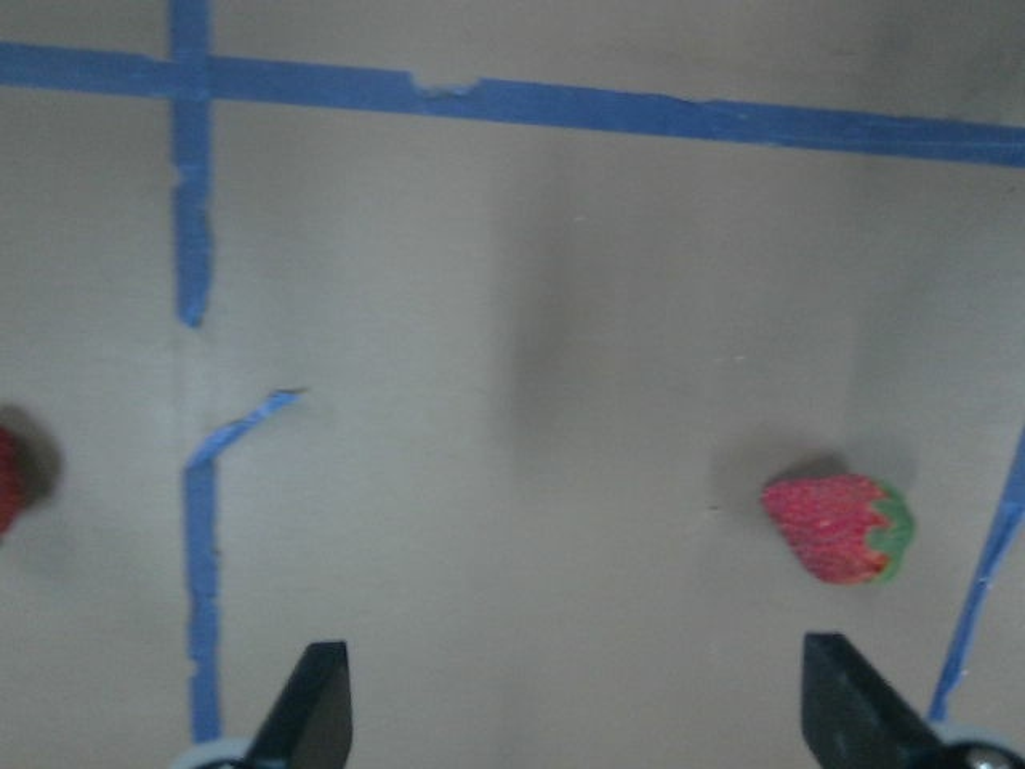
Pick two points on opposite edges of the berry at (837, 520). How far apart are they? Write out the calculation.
Real size ≈ 2.9 cm
Edges: (834, 475), (843, 584)
Size in pixels = √((843 - 834)² + (584 - 475)²) = 109 px
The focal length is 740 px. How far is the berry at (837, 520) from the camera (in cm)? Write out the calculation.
Distance from the camera = focal length · real size / size in pixels = 740 · 2.9 / 109 = 19.7 cm
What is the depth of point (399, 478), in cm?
21.7
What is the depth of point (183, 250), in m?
0.195
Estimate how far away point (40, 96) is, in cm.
18.2
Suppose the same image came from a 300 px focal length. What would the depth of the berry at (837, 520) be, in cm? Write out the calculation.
Distance from the camera = focal length · real size / size in pixels = 300 · 2.9 / 109 = 8.0 cm
